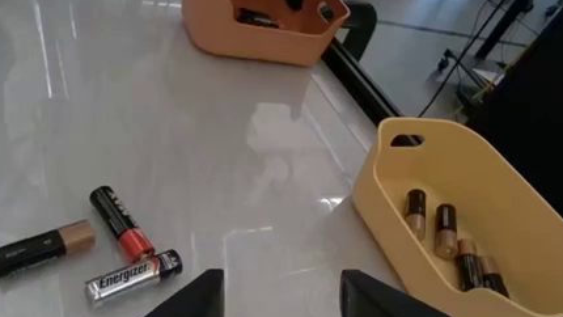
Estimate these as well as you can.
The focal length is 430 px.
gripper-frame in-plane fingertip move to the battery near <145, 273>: 6 cm left, 5 cm down
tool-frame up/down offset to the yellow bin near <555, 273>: 7 cm down
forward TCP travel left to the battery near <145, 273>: 9 cm
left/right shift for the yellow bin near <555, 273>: 19 cm right
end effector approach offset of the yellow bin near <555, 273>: 14 cm
